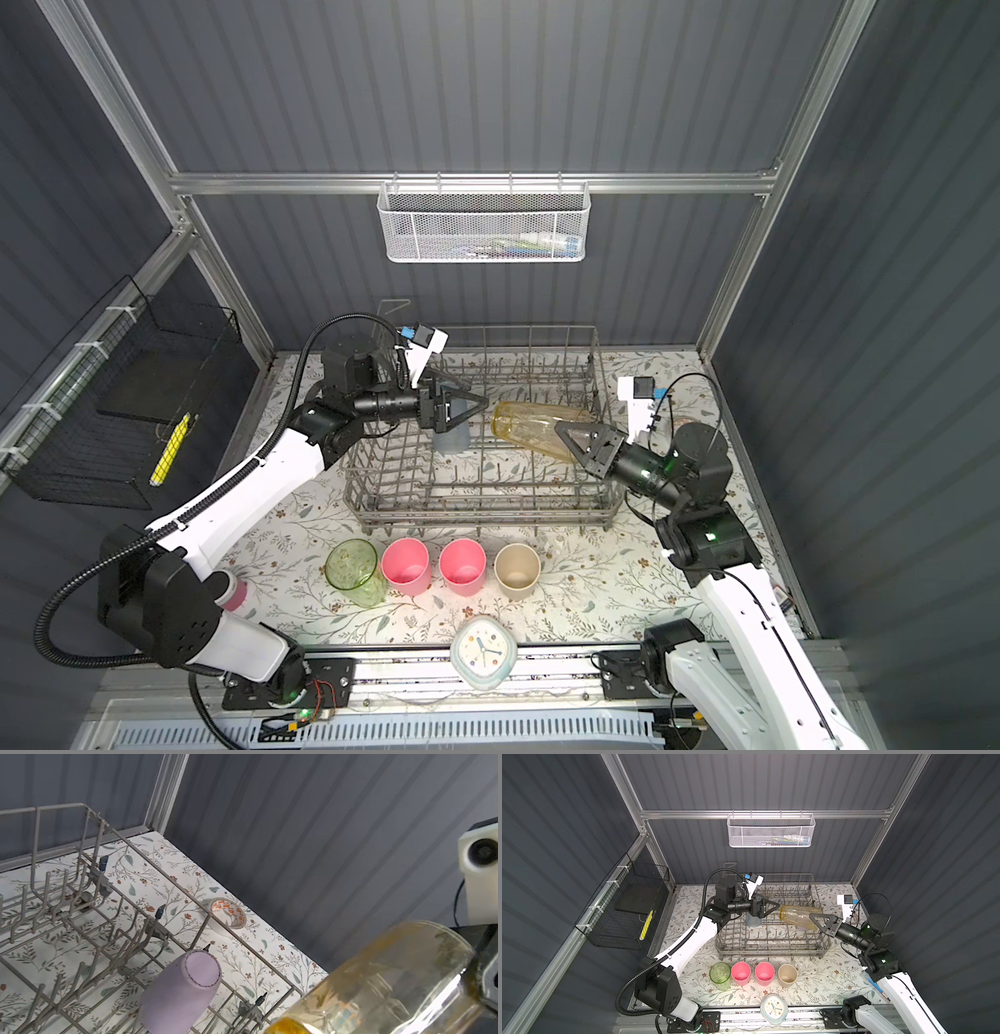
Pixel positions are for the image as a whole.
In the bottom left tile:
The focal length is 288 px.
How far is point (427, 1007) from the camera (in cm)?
15.6
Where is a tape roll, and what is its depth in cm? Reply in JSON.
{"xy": [229, 911], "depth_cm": 67.3}
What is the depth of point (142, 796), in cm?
68.5
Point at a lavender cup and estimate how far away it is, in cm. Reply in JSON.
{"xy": [180, 996], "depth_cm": 32.6}
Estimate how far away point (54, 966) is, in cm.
39.7
